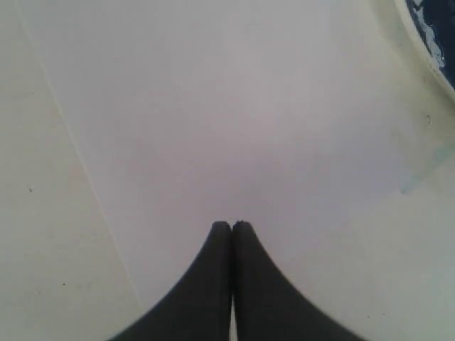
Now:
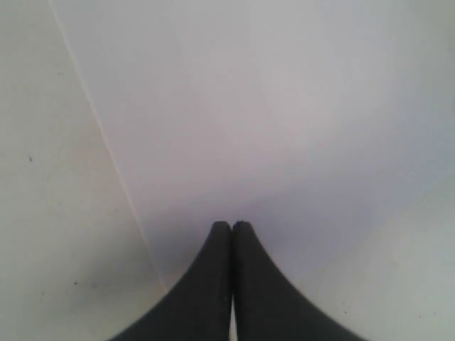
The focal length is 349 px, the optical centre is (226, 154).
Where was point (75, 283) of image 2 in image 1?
[64, 284]
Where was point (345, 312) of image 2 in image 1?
hidden
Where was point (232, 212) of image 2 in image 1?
[191, 227]
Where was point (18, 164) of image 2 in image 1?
[22, 194]
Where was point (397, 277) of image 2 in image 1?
[344, 281]
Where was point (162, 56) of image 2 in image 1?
[132, 108]
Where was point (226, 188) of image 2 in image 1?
[186, 208]
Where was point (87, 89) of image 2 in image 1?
[74, 136]
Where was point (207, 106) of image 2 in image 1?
[170, 144]
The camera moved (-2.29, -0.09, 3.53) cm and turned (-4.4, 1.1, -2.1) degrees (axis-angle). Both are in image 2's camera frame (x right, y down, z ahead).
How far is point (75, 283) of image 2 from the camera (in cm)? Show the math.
In image 1: (64, 284)
Lens distortion: small
With the camera's turn undone = (64, 284) rotated by (4.4, -1.1, 2.1) degrees = (56, 249)
Disparity in y = 249 - 283 = -34 px
Pixels from centre = 249 - 154 = 95 px
Depth = (focal length * move down - pixels from centre * move ahead) / disparity = (349 * (-0.09) - 95 * 3.53) / (-34) = (-31.41 - 335.35) / (-34) = -366.76 / (-34) = 10.8 cm
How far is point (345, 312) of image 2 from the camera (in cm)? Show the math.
In image 1: hidden, so can't triangulate
Estimated depth ~ 15.7 cm
